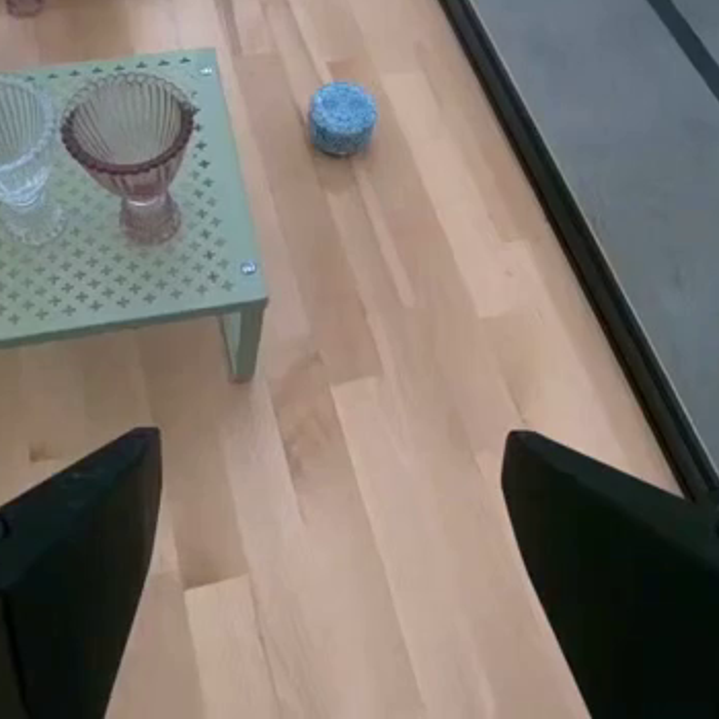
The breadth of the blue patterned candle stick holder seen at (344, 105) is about two inches.
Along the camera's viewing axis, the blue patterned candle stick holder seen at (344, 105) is twenty-four inches out.
